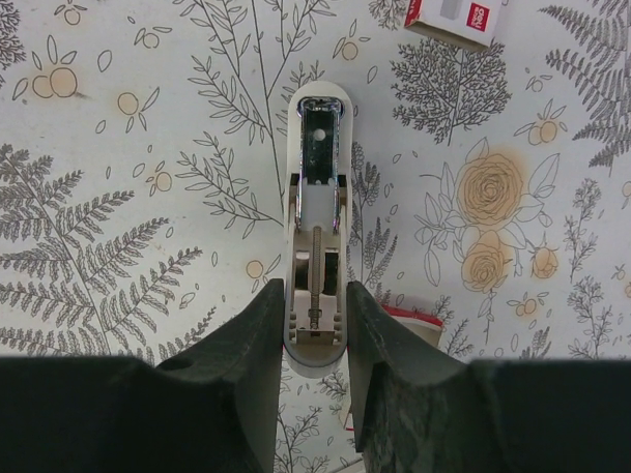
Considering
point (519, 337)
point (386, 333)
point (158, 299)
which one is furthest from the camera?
point (519, 337)

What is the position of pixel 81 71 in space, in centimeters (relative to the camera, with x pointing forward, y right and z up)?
(15.9, -9.2, 6.5)

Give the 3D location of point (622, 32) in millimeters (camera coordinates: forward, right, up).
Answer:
(208, 159, 106)

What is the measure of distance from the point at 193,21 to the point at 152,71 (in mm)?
26

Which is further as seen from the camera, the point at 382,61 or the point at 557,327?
the point at 557,327

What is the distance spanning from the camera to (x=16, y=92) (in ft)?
0.510

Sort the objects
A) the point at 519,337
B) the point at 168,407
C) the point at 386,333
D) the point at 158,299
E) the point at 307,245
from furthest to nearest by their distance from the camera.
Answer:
the point at 519,337, the point at 158,299, the point at 307,245, the point at 386,333, the point at 168,407

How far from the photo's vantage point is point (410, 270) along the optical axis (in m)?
0.209

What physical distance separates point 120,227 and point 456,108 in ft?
0.539

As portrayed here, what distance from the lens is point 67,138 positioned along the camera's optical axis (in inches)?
6.40

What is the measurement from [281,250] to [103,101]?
0.097 meters

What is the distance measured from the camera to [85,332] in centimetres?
17.9

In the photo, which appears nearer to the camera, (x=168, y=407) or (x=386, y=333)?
(x=168, y=407)

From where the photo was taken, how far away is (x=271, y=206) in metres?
0.186

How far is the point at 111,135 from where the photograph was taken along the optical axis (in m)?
0.166

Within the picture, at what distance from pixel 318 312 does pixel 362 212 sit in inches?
2.85

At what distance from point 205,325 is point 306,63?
128mm

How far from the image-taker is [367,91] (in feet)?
0.608

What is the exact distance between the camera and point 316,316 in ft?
0.451

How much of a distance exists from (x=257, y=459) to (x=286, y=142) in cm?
13.5

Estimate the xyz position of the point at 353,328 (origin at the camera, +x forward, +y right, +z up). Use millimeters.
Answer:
(112, 11, -26)

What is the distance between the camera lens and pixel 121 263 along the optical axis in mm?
177
